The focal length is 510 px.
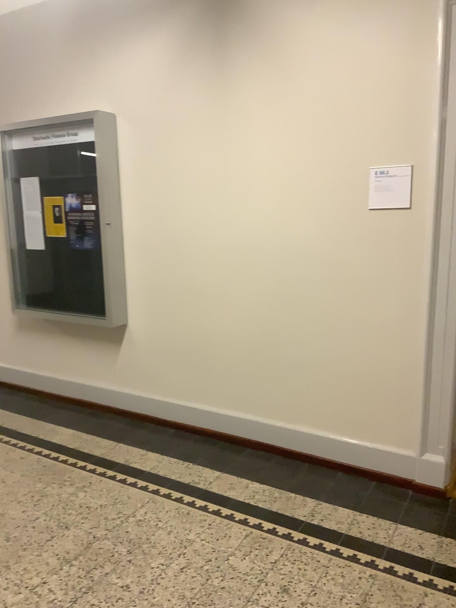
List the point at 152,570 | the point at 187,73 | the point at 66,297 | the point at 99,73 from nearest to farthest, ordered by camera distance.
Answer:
1. the point at 152,570
2. the point at 187,73
3. the point at 99,73
4. the point at 66,297

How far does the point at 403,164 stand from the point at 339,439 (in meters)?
1.60

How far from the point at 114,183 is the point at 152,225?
1.44ft

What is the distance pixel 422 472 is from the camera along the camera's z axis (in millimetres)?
2746

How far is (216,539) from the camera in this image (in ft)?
7.82

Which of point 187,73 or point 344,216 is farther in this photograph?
point 187,73

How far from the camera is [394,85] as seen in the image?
255cm

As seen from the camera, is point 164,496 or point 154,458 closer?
point 164,496

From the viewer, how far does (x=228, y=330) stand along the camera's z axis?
10.9 feet

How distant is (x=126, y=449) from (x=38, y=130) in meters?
2.44

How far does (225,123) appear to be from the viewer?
10.1 feet

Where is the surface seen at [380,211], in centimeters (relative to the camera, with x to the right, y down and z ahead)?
(81, -46, 269)

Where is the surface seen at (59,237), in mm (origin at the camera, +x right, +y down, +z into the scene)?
(-1290, -460, 3898)

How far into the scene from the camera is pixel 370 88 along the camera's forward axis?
8.57ft

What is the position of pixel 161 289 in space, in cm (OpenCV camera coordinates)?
(-46, -5, 355)

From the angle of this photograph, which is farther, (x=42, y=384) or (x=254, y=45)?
(x=42, y=384)

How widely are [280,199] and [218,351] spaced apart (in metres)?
1.08

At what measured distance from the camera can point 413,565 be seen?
219cm

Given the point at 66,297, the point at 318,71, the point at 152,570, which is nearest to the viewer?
the point at 152,570

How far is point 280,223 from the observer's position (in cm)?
300

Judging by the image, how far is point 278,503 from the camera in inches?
105

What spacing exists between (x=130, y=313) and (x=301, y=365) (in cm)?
136

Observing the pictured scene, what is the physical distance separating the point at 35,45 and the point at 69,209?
126 cm
